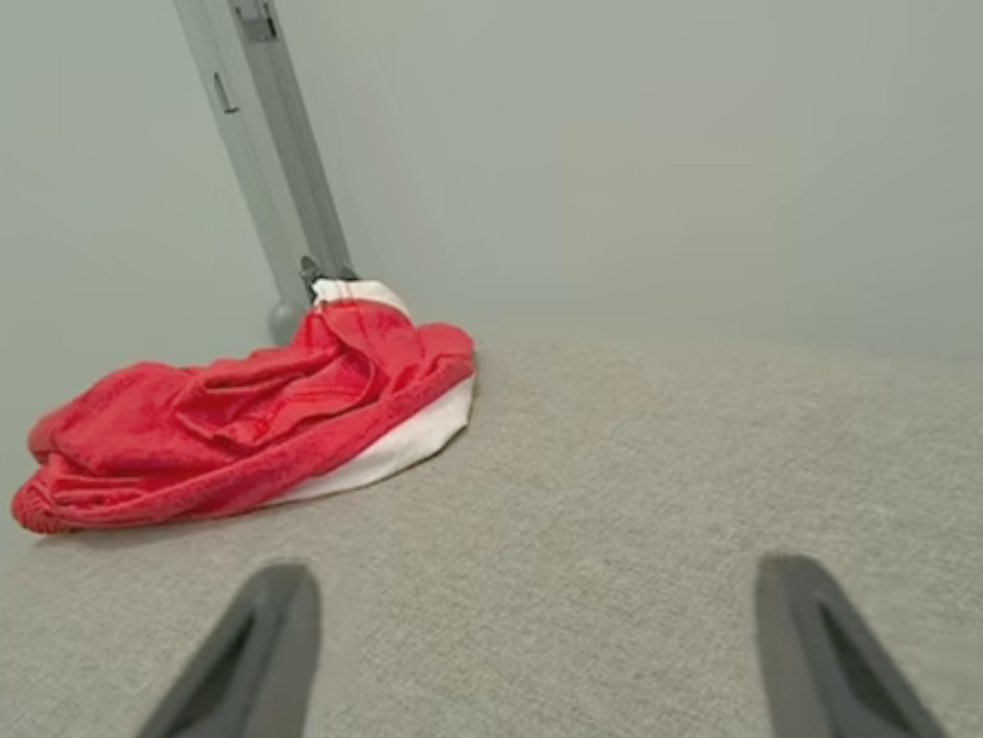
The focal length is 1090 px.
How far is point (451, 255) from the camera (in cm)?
106.0
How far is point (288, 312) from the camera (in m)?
1.097
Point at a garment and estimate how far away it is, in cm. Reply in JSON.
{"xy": [241, 416], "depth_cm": 47.4}
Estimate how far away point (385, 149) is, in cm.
104.6
